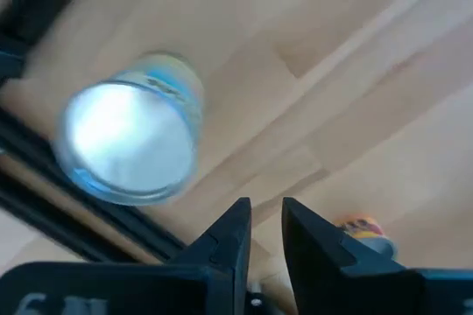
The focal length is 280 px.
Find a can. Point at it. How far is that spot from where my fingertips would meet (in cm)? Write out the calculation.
Where the fingertips would meet: pixel (265, 209), depth: about 11.0 cm
Can: pixel (126, 141), depth: about 13.6 cm
Forward = object depth - fingertip depth = 13.6 - 11.0 = 2.6 cm
Right of the fingertips: about -6.4 cm
Down from the fingertips: about -2.8 cm
Distance = sqrt(forward^2 + right^2 + down^2) = sqrt(2.6^2 + (-6.4)^2 + (-2.8)^2) = 7.5 cm
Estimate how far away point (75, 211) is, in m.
0.272
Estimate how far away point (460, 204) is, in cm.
29.0
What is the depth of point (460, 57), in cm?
21.9
